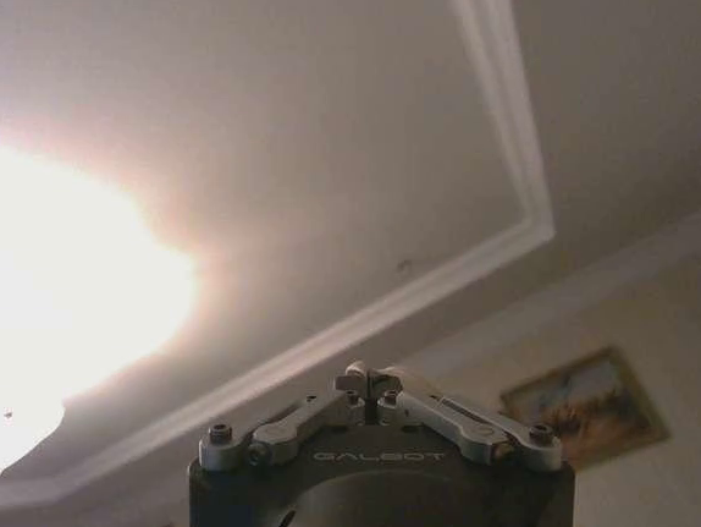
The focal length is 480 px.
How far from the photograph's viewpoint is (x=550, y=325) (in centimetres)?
299.9

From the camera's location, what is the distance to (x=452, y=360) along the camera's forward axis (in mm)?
3092

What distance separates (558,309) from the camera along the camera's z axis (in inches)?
117.08

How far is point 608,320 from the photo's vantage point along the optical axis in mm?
2911

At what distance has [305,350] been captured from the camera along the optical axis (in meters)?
2.586

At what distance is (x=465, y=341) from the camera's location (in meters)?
3.082

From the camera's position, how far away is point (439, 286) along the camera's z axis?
7.945 ft

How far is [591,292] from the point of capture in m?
2.934
